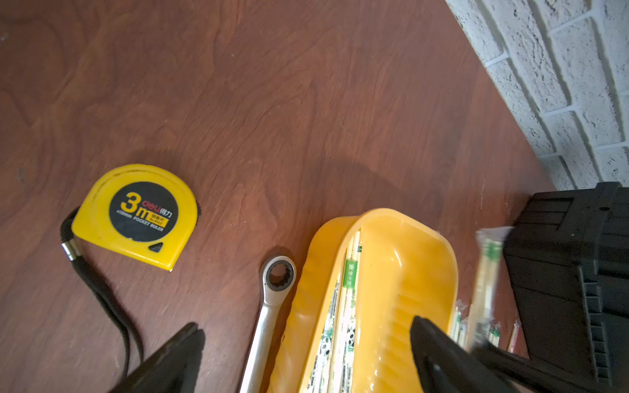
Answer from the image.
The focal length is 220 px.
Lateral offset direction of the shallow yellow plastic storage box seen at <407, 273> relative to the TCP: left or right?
Right.
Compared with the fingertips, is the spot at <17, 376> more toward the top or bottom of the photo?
Bottom.
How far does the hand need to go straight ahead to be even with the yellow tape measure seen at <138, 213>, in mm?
About 52 mm.
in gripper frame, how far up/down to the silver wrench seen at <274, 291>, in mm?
Down 67 mm.
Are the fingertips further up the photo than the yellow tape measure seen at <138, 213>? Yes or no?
No.
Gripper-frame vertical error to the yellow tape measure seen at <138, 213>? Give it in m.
Up 0.02 m.
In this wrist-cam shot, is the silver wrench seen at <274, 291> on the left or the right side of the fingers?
Left.
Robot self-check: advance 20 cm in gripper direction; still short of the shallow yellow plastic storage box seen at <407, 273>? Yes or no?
No.
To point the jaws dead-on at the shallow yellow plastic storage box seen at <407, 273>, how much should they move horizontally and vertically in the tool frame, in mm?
Right 115 mm / down 105 mm.
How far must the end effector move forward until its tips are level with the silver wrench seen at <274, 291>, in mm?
About 77 mm.
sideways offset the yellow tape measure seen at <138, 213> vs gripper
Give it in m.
Left 0.10 m.
